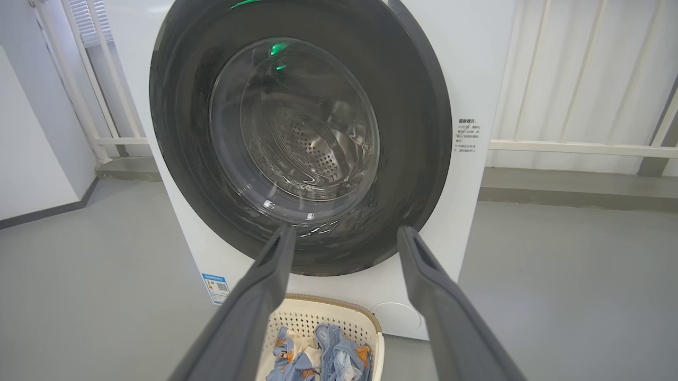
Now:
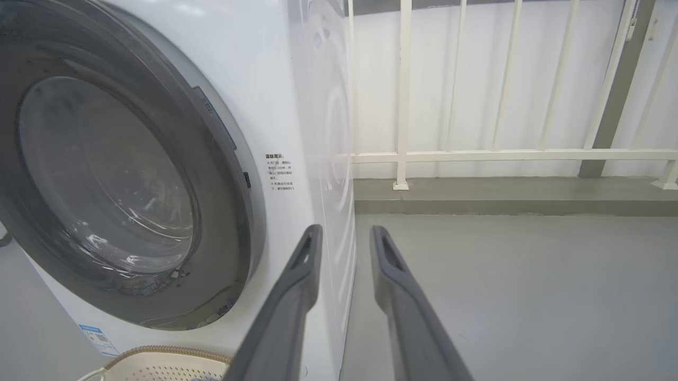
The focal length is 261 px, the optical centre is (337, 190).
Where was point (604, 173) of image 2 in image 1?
[664, 173]
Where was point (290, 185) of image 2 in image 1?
[472, 148]
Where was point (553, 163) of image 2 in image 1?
[614, 159]
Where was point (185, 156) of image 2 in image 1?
[400, 115]
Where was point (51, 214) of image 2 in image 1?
[217, 166]
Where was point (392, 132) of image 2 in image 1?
hidden
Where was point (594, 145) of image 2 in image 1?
[663, 143]
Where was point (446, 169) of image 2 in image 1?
[505, 159]
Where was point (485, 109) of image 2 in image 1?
[556, 101]
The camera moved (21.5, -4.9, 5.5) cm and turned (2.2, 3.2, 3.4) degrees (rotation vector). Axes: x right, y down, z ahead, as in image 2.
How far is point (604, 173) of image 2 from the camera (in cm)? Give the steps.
Same point in image 1: (664, 173)
Lens distortion: too large to triangulate
Estimated depth ≈ 109.2 cm
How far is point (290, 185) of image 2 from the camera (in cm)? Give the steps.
Same point in image 1: (472, 148)
Lens distortion: small
Corrected for the turn = (472, 148) rotated by (-2.2, -3.2, -3.4) degrees = (451, 152)
Parallax in x = 451 − 290 = 161 px
Pixels from centre = 451 − 337 = 114 px
Depth = (focal length × move right − pixels from centre × move ahead) / parallax = (261 × 21.5 − 114 × 5.5) / 161 = (5611.5 − 627) / 161 = 4984.5 / 161 = 31.0 cm
